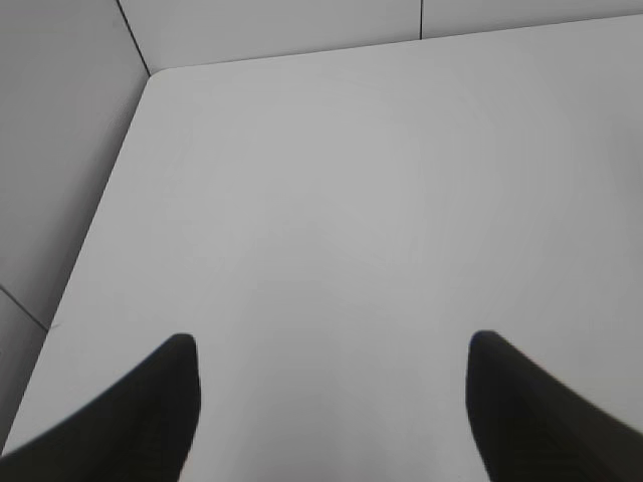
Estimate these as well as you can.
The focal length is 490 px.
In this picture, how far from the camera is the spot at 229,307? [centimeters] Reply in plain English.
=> Measured from the camera, the spot at 229,307 is 42.5 centimeters away.
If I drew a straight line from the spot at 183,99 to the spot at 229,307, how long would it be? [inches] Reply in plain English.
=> The spot at 183,99 and the spot at 229,307 are 13.5 inches apart.
